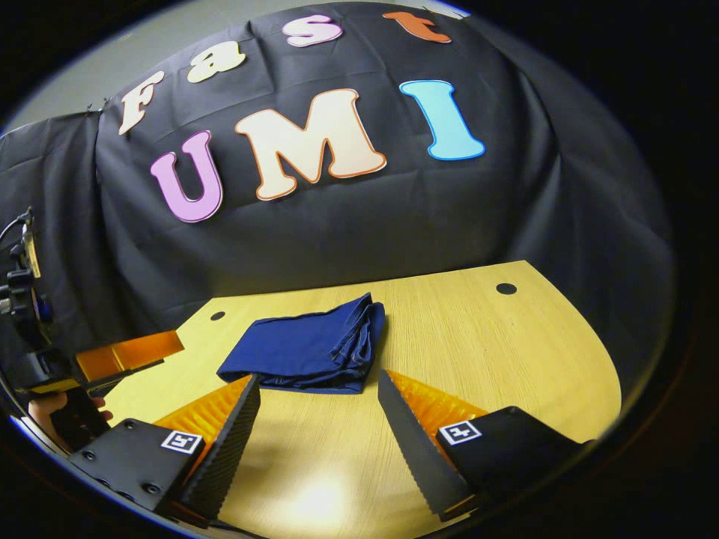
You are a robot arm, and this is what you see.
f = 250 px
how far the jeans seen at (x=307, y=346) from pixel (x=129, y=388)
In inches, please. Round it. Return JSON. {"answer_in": 21}
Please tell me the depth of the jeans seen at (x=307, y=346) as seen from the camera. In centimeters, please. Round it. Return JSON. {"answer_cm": 41}
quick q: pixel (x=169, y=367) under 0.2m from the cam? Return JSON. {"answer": false}
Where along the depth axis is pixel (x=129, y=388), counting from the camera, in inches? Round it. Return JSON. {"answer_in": 13}
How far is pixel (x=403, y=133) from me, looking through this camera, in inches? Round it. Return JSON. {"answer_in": 21}
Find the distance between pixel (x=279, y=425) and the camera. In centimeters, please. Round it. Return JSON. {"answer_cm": 29}
